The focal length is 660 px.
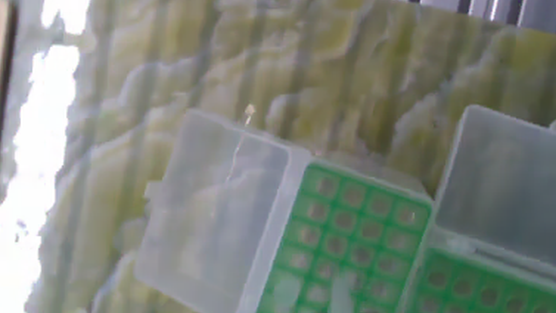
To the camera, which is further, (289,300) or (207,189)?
(207,189)

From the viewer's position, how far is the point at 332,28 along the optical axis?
0.529m

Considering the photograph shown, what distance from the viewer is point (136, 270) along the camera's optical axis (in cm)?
57.6

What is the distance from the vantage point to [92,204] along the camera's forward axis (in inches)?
22.82

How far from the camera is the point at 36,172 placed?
585mm

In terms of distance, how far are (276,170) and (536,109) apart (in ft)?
0.701

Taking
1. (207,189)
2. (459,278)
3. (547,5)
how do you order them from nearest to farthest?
(459,278) < (547,5) < (207,189)

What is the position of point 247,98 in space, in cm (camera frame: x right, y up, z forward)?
(-2.5, 4.7, 54.6)

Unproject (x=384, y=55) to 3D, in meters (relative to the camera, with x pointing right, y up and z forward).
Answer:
(0.084, 0.081, 0.524)

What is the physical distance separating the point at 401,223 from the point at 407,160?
0.441 ft

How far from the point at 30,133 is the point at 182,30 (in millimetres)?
155

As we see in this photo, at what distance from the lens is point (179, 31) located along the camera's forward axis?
550mm

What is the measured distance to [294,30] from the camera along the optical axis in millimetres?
534

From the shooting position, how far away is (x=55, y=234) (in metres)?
0.588

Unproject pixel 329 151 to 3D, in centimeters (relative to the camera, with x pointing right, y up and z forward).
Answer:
(4.2, 0.4, 54.0)

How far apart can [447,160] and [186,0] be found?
0.807 ft

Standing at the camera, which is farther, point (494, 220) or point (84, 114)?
point (84, 114)

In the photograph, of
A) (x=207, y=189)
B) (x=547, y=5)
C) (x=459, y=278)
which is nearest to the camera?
(x=459, y=278)

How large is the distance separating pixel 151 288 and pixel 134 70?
0.183 m

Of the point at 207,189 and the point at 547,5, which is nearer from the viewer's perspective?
the point at 547,5

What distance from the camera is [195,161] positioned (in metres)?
0.558

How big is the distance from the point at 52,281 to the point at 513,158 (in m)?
0.398

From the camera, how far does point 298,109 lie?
541mm
